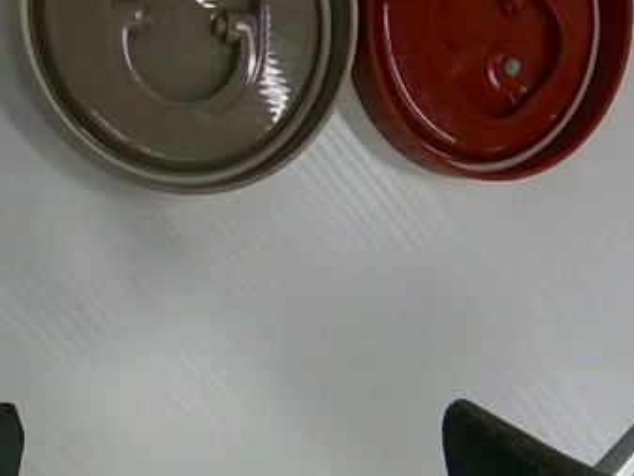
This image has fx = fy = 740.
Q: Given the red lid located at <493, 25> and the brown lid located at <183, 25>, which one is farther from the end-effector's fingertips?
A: the red lid
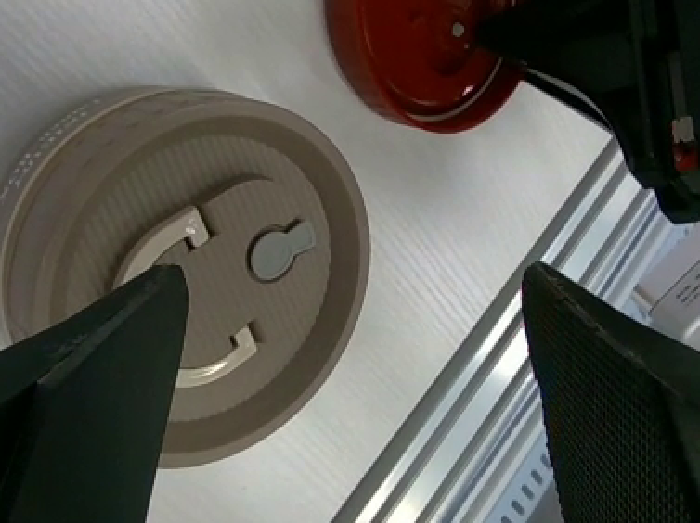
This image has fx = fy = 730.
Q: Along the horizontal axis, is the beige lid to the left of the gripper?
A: yes
